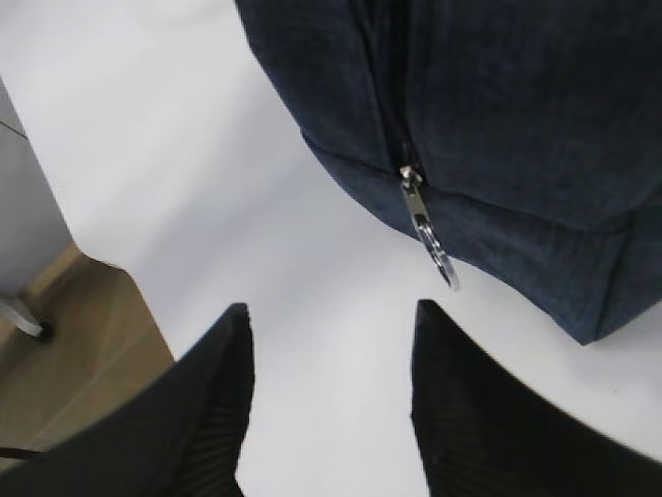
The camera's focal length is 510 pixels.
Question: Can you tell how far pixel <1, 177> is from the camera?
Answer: 1.234 metres.

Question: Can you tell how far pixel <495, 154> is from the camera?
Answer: 0.105 metres.

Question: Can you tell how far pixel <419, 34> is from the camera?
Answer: 0.085 metres.

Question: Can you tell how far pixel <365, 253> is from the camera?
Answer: 0.263 metres.

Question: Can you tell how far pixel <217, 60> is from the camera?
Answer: 0.378 metres.

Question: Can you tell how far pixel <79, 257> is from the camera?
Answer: 1.516 metres.

